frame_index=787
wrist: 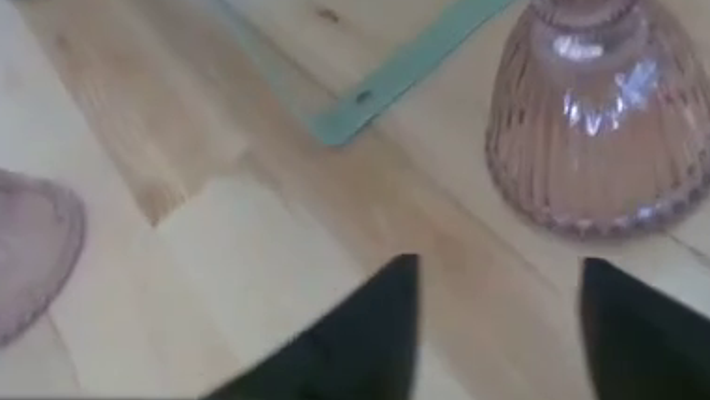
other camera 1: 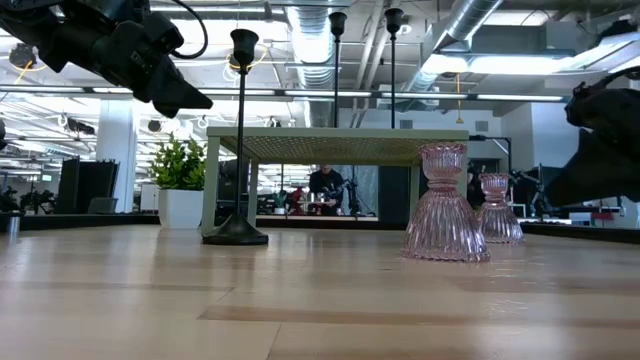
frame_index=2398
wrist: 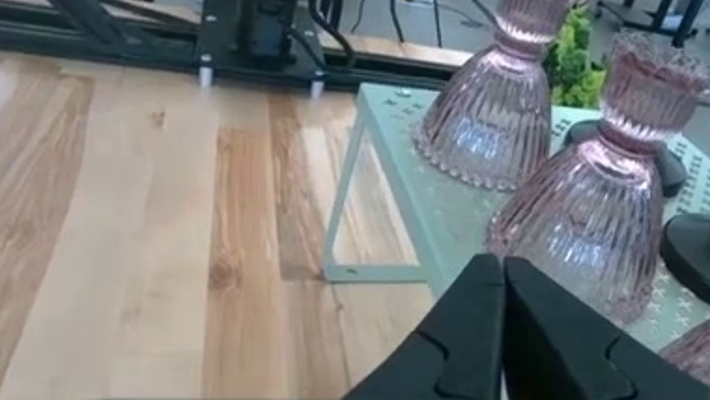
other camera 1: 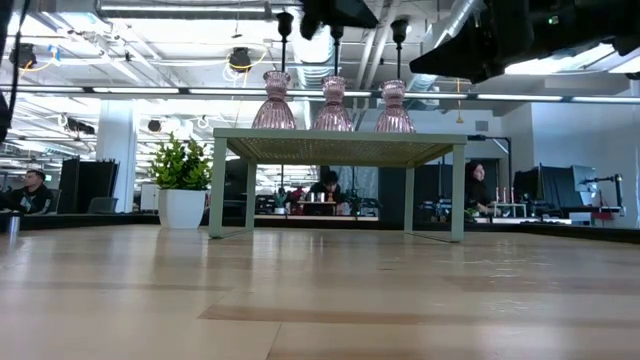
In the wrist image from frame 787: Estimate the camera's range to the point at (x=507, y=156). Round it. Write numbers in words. seventeen centimetres
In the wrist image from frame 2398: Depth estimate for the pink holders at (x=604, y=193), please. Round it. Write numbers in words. twenty centimetres
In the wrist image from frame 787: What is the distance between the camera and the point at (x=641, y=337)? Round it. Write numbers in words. seven centimetres
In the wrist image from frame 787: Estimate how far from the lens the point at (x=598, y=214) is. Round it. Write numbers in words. sixteen centimetres
